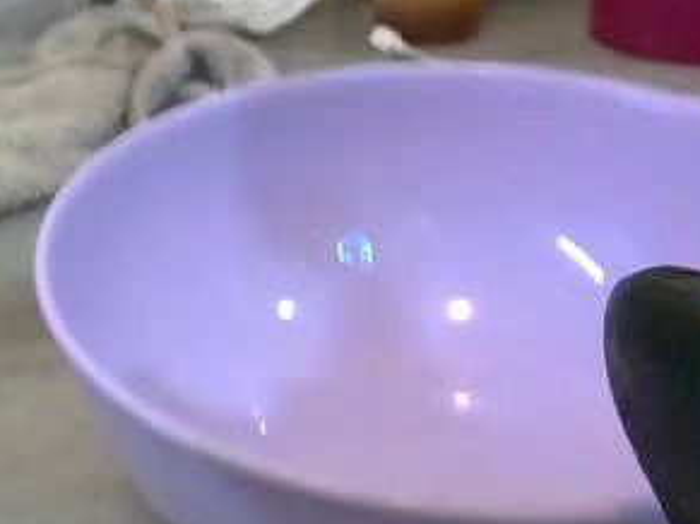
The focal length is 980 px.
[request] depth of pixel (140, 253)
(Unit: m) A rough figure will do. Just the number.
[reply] 0.19
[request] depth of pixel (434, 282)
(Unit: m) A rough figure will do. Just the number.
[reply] 0.23
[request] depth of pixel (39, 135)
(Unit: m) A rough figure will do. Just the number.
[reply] 0.31
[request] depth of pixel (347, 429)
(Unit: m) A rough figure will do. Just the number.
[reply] 0.21
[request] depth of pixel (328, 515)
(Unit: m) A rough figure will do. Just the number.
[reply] 0.11
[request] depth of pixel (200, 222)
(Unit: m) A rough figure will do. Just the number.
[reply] 0.21
